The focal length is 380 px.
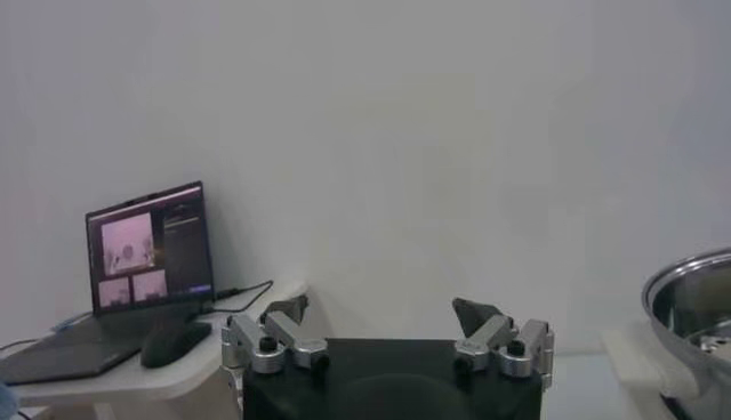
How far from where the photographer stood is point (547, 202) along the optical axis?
0.620m

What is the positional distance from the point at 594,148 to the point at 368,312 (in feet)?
1.600

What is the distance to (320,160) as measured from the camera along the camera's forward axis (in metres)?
0.734

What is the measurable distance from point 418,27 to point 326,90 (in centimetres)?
20.0

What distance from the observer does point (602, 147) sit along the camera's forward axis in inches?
23.11

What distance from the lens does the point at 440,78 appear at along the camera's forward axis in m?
0.649

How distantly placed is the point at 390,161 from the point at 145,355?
0.488m

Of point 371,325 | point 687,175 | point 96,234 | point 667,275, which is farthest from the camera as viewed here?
point 96,234

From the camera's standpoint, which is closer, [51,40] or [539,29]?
[539,29]

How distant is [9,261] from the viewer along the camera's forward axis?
1.046 meters

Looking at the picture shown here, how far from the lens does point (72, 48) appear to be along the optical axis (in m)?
0.886

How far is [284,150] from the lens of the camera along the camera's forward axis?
754 millimetres

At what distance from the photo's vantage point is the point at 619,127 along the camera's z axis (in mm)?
577

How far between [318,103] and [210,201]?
326mm

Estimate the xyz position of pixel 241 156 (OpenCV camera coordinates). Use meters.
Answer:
(-0.263, -0.115, 0.786)

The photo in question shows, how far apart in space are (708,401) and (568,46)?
51.8 cm

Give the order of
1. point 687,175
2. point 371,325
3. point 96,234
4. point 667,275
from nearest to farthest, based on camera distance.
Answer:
point 667,275 < point 687,175 < point 371,325 < point 96,234

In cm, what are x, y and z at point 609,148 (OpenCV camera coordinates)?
(38.0, -9.8, 58.5)

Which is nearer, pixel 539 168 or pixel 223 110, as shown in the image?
pixel 539 168

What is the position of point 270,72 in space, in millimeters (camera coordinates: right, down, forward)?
(-193, -277, 745)

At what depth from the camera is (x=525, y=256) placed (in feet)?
2.100

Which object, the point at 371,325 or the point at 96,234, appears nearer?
the point at 371,325

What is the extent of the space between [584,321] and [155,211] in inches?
34.41
